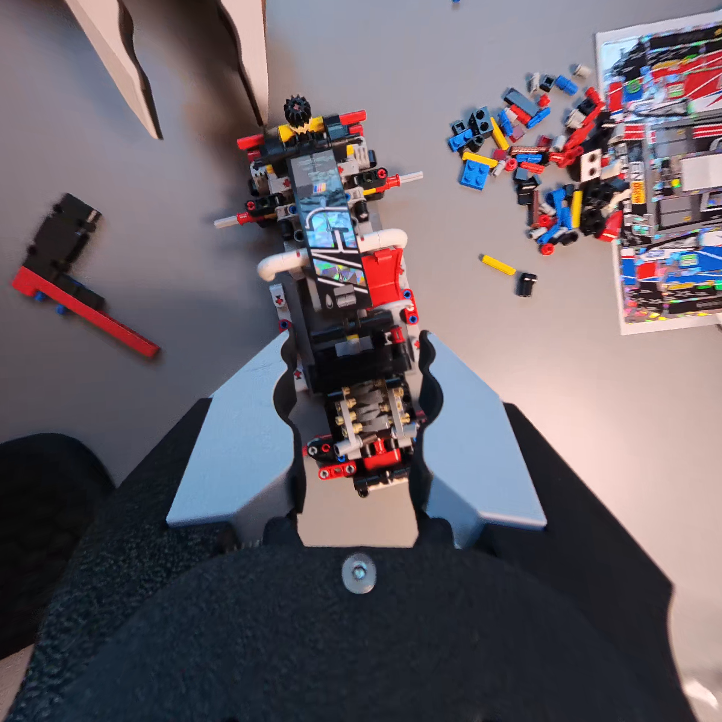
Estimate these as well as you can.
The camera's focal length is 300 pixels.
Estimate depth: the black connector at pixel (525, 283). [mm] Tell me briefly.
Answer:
I'd say 206 millimeters.
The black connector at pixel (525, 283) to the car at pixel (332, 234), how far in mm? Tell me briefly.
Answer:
Best guess: 141 millimeters.
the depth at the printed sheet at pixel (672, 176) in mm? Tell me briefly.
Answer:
206 millimeters or so.
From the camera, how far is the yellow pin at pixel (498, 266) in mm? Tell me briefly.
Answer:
207 millimeters from the camera.
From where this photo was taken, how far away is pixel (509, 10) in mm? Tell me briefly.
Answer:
It's about 205 millimeters away.
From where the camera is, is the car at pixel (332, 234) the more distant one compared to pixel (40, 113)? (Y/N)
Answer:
N.
